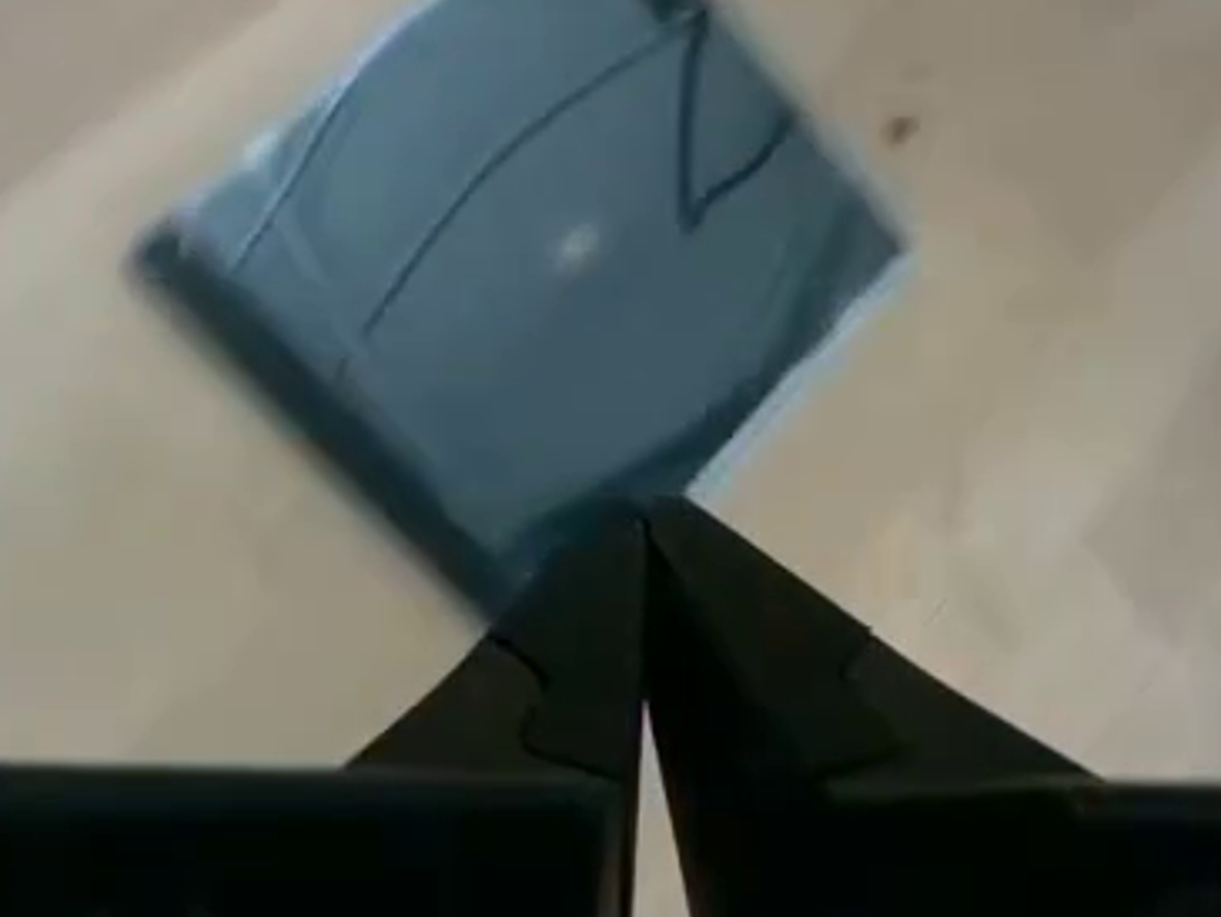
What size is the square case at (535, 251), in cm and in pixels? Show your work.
Physical size ≈ 12.2 cm
Edge pixels: (368, 57), (711, 455)
Size in pixels = √((711 - 368)² + (455 - 57)²) = 525 px
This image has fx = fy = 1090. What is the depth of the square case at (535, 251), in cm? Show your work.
Depth = focal length × physical size / size in pixels = 1090 × 12.2 / 525 = 25.3 cm
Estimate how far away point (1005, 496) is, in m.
0.292
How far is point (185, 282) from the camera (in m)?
0.222
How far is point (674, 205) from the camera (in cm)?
26.2
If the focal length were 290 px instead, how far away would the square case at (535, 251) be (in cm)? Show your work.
Depth = focal length × physical size / size in pixels = 290 × 12.2 / 525 = 6.7 cm
